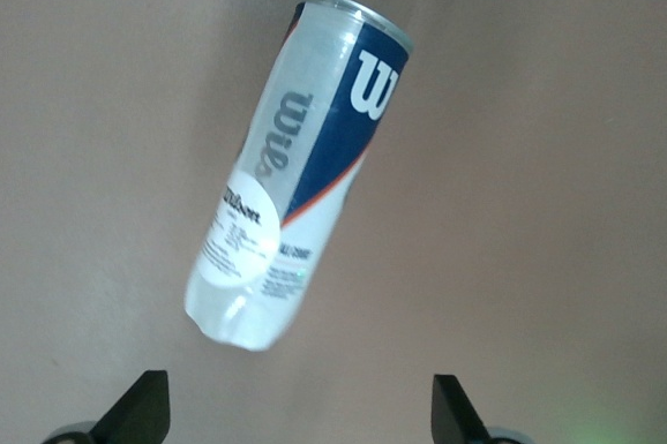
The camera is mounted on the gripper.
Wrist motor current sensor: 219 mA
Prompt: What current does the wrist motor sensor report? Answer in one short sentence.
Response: The wrist motor current sensor reads 219 mA.

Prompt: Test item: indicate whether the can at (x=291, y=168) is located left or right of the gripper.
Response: From what I can see, left.

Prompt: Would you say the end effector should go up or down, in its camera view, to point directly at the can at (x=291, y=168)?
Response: Should be up.

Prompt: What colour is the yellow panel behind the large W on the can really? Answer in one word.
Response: Blue

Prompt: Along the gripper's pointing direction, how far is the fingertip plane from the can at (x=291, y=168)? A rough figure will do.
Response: That'd be 10 cm.

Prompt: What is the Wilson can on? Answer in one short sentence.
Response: The can is on a plain brownish surface.

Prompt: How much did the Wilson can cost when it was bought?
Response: The photo can't show what the can cost.

